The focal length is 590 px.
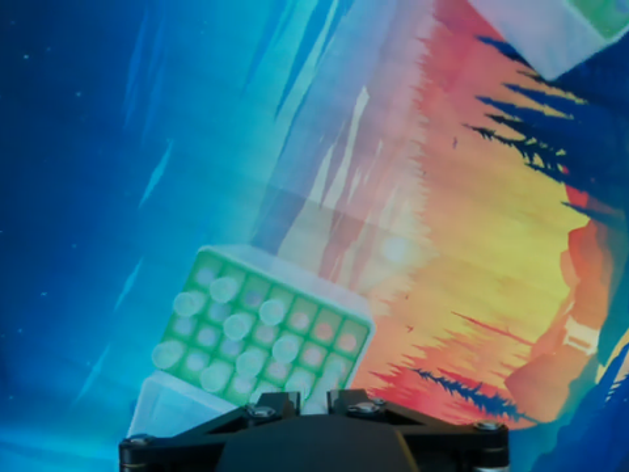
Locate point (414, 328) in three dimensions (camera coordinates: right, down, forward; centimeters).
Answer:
(8.6, 7.9, 50.6)

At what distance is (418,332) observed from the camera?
50.6cm

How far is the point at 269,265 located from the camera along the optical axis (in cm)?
51.4

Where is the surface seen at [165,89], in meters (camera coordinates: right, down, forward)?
(-0.129, -0.126, 0.516)

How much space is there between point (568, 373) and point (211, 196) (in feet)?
1.11

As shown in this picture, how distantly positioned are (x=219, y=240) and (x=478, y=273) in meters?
0.23

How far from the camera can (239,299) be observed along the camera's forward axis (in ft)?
1.25

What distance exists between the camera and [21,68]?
0.53m

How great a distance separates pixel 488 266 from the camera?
1.634ft

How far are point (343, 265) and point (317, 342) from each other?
0.14 m

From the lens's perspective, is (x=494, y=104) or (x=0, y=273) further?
(x=0, y=273)

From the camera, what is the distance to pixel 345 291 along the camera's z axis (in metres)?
0.51

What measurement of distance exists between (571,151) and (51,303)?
46.8 centimetres

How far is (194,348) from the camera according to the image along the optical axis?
383 millimetres

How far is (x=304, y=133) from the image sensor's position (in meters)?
0.51

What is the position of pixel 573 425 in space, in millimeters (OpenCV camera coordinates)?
(218, 160, 497)

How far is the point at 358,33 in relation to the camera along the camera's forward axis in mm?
499

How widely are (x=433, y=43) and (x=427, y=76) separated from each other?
0.088 feet

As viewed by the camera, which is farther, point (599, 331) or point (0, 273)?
point (0, 273)

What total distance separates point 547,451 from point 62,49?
542mm
